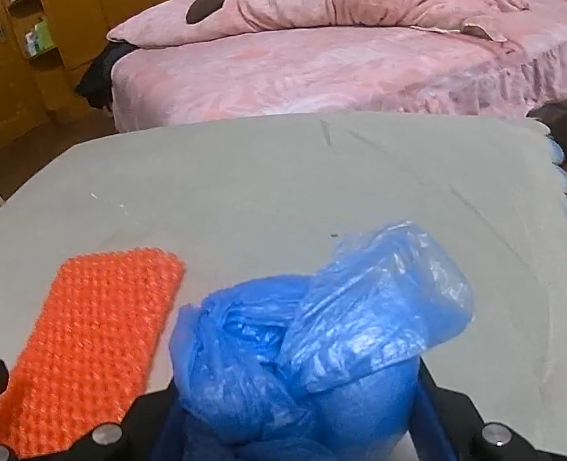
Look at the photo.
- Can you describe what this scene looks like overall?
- A pale grey surface fills most of the view, with a crumpled blue plastic bag and a bumpy orange-red piece of material near the camera. Behind it is a bed with pink covers, and some brown furniture or woodwork shows in the upper left corner. Dark gripper parts are visible along the bottom edge.
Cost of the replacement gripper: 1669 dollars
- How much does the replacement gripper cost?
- 1669 dollars
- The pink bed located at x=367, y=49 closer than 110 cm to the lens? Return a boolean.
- true
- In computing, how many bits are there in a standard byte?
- Eight bits
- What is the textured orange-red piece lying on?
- It is lying on the pale grey surface.
